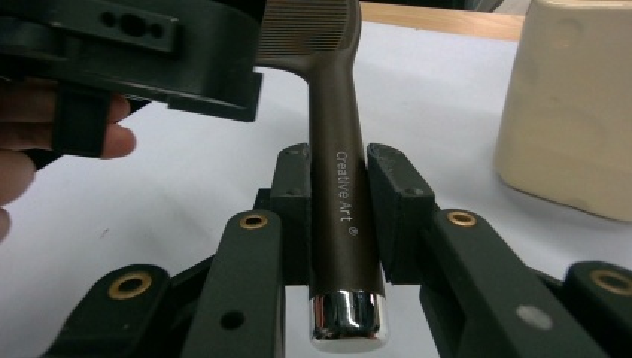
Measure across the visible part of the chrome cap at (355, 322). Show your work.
True size ≈ 1.6 cm
Edge pixels: (310, 322), (385, 322)
Apparent size = 385 - 310 = 75 px
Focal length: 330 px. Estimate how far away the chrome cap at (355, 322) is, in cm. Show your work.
Distance = focal length * true size / apparent size = 330 * 1.6 / 75 = 7.0 cm
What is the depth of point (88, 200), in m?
0.273
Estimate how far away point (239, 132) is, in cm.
29.8
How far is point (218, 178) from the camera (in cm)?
26.0
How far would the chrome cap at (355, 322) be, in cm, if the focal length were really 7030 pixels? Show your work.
Distance = focal length * true size / apparent size = 7030 * 1.6 / 75 = 150.0 cm
